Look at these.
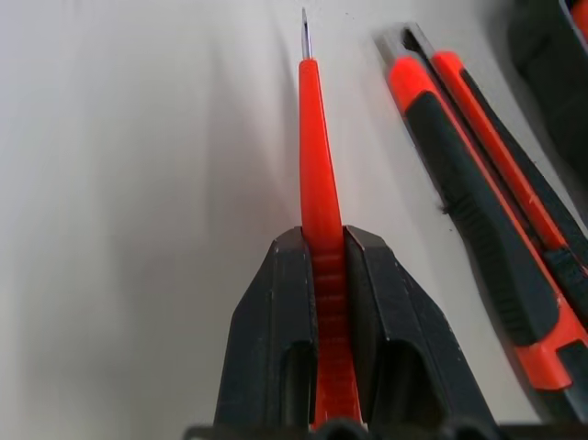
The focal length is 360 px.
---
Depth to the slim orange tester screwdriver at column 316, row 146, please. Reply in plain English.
In camera coordinates, the slim orange tester screwdriver at column 316, row 146 has a depth of 10.4 centimeters.

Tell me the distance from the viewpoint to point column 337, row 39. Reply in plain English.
The image puts point column 337, row 39 at a depth of 13.3 centimeters.

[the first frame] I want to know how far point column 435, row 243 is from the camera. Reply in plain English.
Relative to the camera, point column 435, row 243 sits at a depth of 11.3 centimeters.

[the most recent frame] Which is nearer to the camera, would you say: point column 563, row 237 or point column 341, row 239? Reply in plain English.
Comparing how far point column 563, row 237 and point column 341, row 239 are from the camera, the nearer is point column 341, row 239.

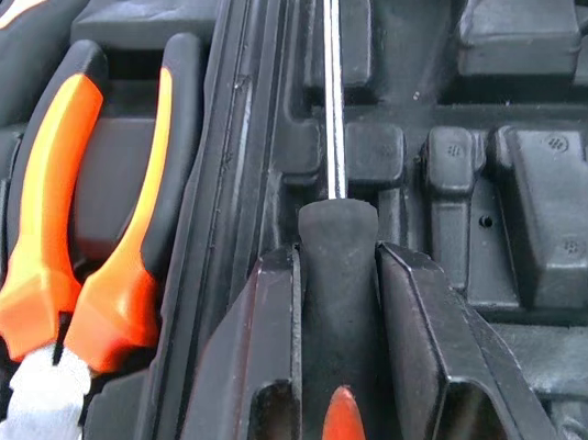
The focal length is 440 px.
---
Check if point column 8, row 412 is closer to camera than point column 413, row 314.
no

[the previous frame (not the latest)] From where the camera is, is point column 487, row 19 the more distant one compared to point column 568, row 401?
yes

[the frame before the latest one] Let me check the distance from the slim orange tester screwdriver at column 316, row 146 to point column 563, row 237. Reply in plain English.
The direct distance between the slim orange tester screwdriver at column 316, row 146 and point column 563, row 237 works out to 8.1 centimeters.

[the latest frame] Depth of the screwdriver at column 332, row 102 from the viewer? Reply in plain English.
The z-distance from the camera to the screwdriver at column 332, row 102 is 12.1 centimeters.

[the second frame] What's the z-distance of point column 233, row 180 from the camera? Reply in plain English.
Point column 233, row 180 lies at roughly 11.1 centimeters from the camera.

